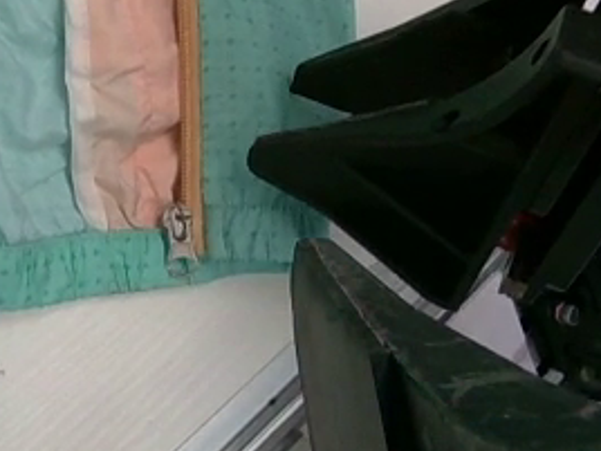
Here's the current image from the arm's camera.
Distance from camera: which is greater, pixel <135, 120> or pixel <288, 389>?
pixel <288, 389>
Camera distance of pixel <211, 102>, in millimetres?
307 mm
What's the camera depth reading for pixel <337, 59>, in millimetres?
301 mm
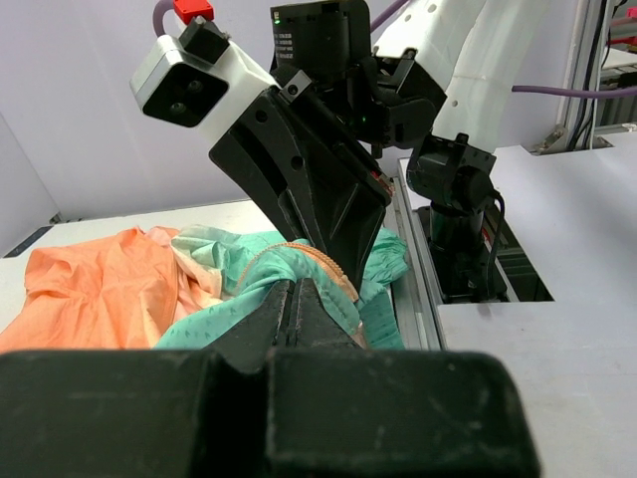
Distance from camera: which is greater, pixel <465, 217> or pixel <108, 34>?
pixel <108, 34>
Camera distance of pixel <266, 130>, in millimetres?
216 mm
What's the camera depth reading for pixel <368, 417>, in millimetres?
31 mm
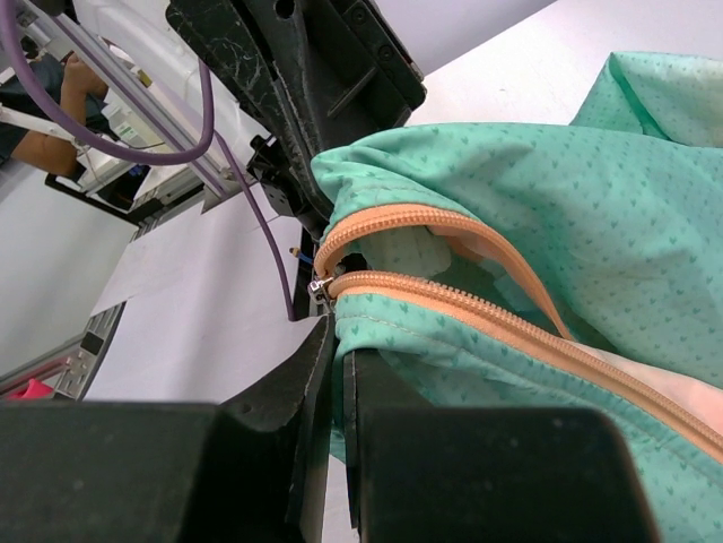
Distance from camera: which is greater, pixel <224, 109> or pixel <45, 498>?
pixel <224, 109>
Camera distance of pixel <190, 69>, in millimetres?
392 mm
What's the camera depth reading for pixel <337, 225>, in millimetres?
128 mm
